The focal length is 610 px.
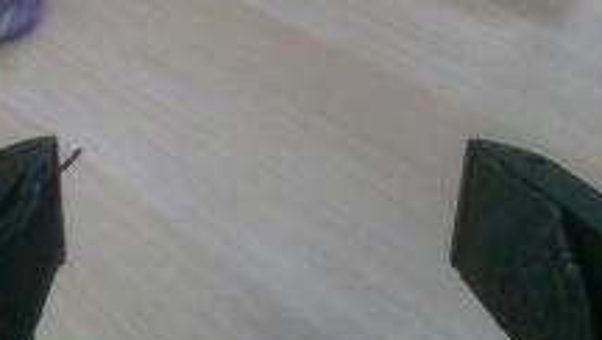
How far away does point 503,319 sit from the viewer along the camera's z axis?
0.10 metres

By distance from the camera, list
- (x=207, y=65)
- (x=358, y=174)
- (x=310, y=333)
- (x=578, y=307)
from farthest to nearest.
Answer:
(x=207, y=65)
(x=358, y=174)
(x=310, y=333)
(x=578, y=307)

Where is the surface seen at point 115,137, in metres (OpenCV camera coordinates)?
(-0.057, -0.010, 0.181)

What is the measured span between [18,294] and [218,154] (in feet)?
0.35

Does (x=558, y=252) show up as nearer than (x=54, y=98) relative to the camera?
Yes

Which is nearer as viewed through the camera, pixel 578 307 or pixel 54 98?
pixel 578 307

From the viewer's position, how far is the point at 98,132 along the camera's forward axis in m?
0.18

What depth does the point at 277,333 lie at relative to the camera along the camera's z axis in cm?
15.2

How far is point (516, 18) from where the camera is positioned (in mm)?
209

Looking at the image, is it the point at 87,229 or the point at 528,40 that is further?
the point at 528,40

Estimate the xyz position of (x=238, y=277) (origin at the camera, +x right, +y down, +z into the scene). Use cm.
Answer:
(-1.7, 2.8, 15.9)

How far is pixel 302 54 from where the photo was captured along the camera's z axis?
200 mm

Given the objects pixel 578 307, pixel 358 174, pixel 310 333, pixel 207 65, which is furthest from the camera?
pixel 207 65

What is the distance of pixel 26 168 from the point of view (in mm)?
82

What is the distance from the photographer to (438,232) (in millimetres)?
168

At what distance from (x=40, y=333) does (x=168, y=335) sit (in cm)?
3.3

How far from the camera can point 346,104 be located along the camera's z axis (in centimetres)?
18.9

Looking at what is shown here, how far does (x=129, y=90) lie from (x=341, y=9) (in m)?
0.08

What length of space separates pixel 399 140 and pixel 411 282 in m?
0.04

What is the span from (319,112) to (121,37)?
0.248 ft

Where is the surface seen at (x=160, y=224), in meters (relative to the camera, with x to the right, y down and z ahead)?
(-0.039, 0.015, 0.167)

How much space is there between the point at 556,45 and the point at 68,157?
0.512 feet

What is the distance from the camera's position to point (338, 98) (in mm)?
191
